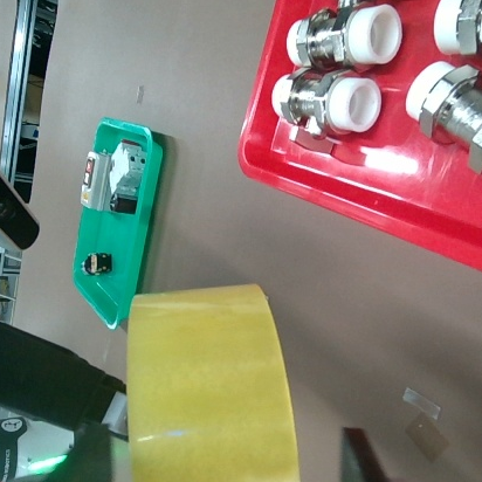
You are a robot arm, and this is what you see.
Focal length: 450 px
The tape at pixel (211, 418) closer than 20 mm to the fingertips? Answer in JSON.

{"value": false}

